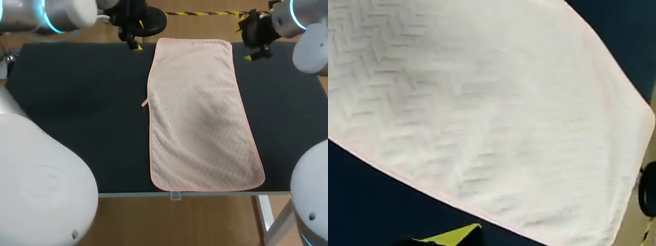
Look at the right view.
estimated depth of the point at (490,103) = 30 cm
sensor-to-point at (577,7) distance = 37 cm
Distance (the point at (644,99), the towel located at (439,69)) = 39 cm
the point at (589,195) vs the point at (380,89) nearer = The point at (380,89)
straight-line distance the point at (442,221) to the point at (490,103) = 15 cm
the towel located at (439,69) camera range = 28 cm
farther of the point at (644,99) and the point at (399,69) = The point at (644,99)
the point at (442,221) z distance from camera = 26 cm
